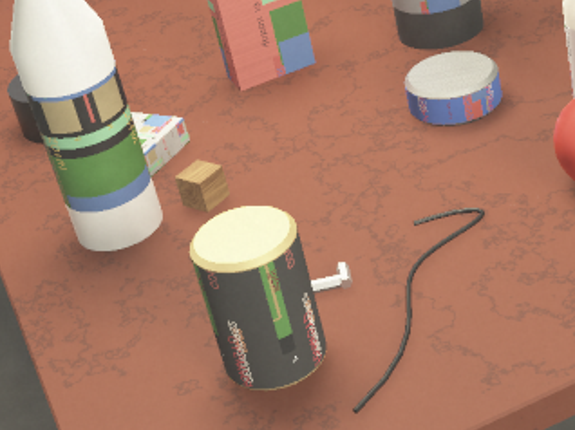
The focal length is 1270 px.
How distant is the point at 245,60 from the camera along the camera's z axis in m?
1.256

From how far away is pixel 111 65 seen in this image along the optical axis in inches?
39.91

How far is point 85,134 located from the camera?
1015mm

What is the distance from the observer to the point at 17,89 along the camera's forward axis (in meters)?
1.273

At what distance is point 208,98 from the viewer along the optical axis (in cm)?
127.4

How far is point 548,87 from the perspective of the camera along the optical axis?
1.147 metres

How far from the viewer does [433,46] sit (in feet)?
4.123
